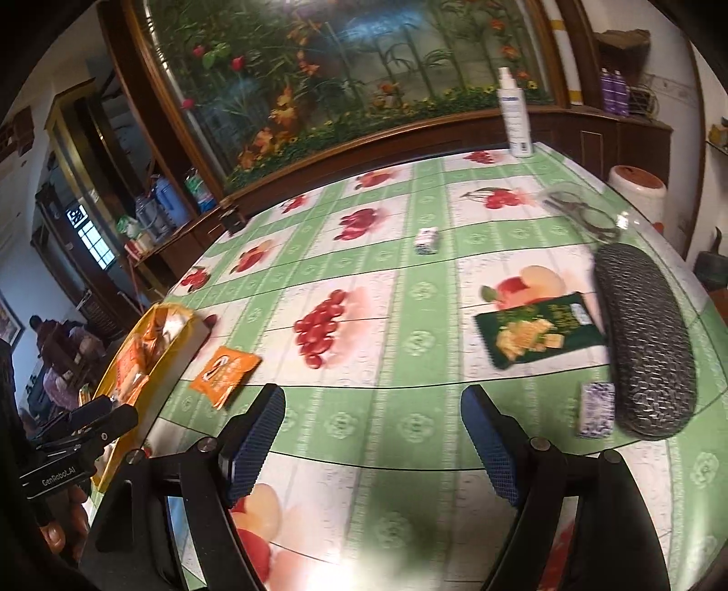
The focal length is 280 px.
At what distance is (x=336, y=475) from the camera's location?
0.157 m

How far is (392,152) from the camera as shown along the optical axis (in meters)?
1.066

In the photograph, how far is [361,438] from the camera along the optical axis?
0.172m

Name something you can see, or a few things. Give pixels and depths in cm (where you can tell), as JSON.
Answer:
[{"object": "small purple packet", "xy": [596, 409], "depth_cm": 11.2}, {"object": "green cracker packet", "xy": [537, 334], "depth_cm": 16.5}, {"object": "dark glasses case", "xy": [644, 341]}]

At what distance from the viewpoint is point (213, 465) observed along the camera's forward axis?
62 millimetres

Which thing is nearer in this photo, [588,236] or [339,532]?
[339,532]

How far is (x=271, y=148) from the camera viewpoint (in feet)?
3.732

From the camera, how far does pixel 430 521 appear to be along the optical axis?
4.72 inches

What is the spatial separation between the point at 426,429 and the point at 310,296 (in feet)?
0.637

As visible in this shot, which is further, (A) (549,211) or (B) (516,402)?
(A) (549,211)

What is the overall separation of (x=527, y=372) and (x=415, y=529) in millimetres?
119

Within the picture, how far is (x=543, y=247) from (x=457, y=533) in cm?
25.1

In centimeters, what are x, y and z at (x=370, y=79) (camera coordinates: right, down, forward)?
(-0.6, -101.9, 90.4)

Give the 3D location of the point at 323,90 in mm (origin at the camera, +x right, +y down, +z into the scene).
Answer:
(-214, -989, 938)

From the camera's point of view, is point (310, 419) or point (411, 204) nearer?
point (310, 419)

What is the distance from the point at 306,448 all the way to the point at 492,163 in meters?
0.493

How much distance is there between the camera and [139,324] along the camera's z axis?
367 millimetres

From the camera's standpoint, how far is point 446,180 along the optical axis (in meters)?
0.403
